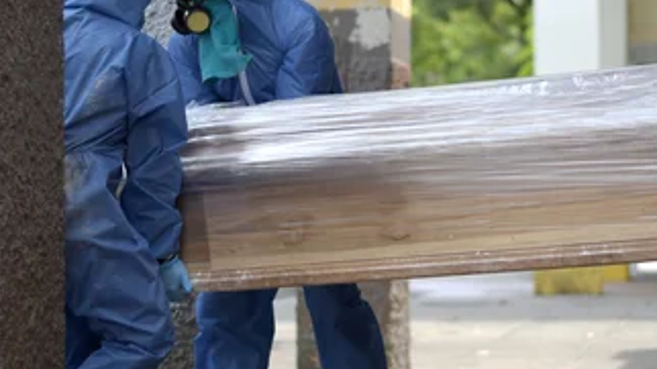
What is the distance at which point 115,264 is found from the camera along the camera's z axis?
6.43 metres

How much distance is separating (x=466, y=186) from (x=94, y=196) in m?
1.19

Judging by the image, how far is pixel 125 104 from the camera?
653 centimetres

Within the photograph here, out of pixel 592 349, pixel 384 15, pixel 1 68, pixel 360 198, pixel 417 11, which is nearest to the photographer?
pixel 1 68

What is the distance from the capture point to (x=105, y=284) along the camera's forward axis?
6.42 meters

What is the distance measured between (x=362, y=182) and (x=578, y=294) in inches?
576

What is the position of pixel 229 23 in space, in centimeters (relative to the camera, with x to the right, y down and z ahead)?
(-36, -59, 766)

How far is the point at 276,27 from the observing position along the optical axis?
771 centimetres

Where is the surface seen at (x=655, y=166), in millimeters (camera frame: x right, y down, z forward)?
(1017, -57, 6479)

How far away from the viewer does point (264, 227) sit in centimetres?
685

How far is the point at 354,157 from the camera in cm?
680

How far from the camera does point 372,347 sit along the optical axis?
25.3 ft

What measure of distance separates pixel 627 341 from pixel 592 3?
821 centimetres

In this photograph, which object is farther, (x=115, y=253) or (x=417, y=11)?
(x=417, y=11)

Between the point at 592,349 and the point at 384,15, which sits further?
the point at 592,349

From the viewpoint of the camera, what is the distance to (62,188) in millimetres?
6071

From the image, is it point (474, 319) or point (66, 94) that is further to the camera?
point (474, 319)

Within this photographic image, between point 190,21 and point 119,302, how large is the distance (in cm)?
158

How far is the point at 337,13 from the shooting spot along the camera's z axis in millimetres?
11870

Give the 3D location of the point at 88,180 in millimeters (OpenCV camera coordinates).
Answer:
(-726, -13, 6397)

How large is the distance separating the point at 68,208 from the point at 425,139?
1.19 m

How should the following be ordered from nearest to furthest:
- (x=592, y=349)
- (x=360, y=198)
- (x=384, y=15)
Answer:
(x=360, y=198)
(x=384, y=15)
(x=592, y=349)

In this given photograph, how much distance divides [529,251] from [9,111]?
179 centimetres
